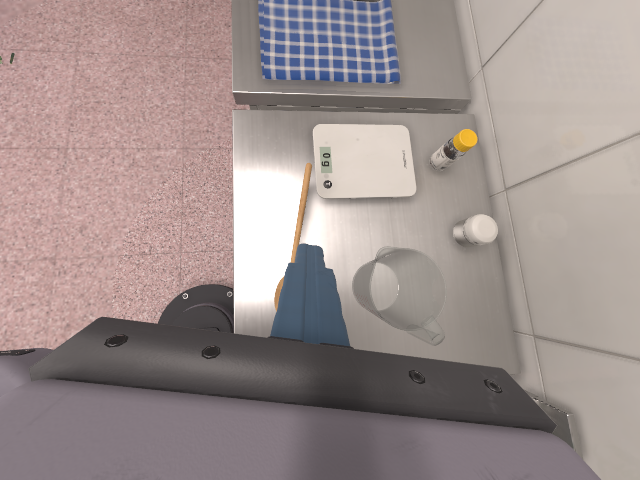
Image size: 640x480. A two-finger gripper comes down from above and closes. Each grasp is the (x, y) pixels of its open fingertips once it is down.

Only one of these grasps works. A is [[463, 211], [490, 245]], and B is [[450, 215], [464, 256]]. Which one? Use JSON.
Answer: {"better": "A", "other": "slips"}

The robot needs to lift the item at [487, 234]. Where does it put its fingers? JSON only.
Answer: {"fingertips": [[467, 212], [481, 250]]}

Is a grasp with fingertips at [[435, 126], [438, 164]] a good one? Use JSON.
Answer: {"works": false, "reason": "misses"}

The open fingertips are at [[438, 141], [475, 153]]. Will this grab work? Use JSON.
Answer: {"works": true}

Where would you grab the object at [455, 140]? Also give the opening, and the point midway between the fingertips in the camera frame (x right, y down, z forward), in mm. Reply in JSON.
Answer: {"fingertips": [[446, 136], [466, 158]], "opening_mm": 61, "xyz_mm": [277, -188, 491]}

